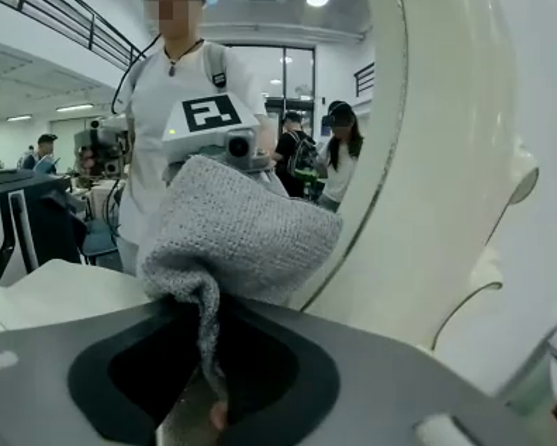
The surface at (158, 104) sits 43.9 cm from the camera.
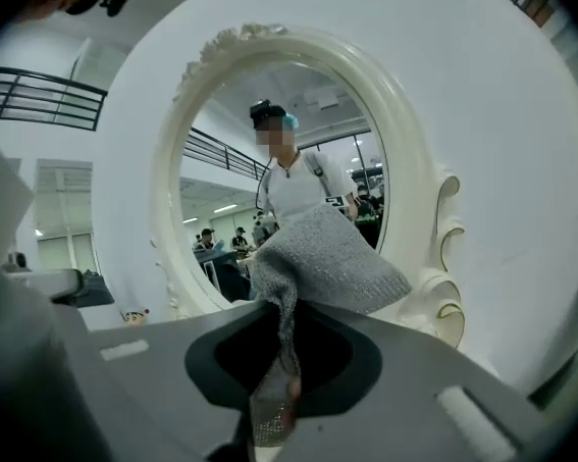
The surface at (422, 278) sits 15.4 cm from the camera.
